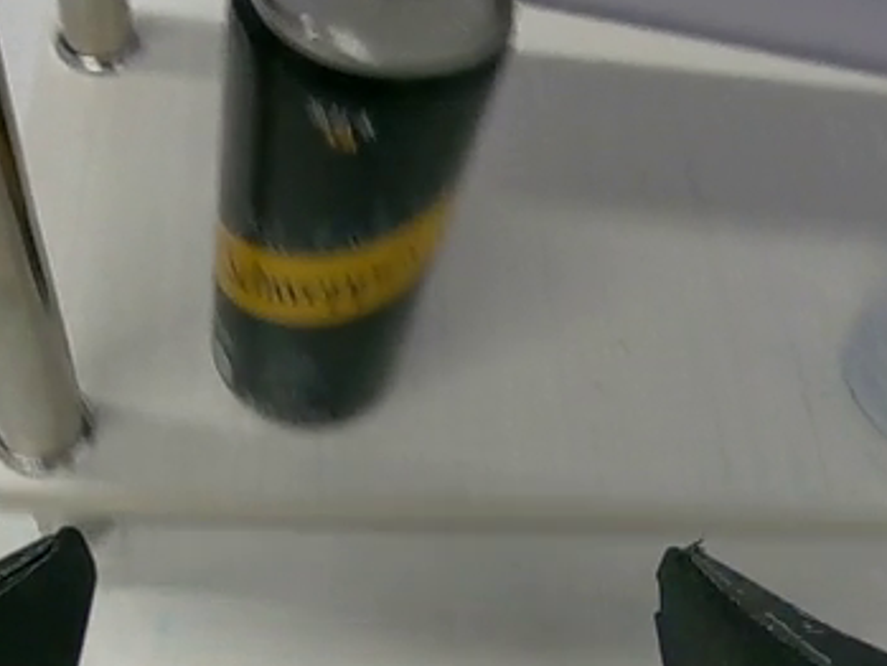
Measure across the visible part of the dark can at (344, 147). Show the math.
Real size ~ 5.0 cm
Edge pixels: (225, 137), (466, 159)
Apparent size = sqrt((466 - 225)**2 + (159 - 137)**2) = 242 px
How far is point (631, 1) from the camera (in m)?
0.503
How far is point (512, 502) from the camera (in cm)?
30.4
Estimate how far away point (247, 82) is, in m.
0.192
